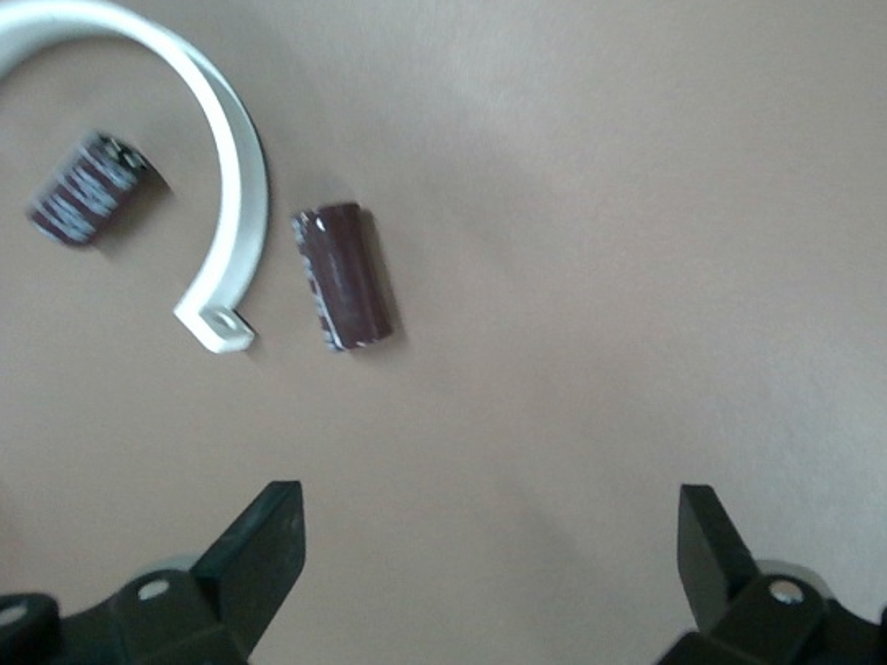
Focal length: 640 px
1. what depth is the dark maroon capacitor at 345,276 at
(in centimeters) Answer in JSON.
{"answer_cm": 27.2}
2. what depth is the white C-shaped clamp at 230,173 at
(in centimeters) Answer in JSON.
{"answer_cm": 27.0}
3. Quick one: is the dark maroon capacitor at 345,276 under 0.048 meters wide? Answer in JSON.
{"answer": true}
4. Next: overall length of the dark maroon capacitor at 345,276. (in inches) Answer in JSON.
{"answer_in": 2.4}
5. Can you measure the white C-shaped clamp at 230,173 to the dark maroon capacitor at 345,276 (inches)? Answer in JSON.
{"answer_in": 2.6}
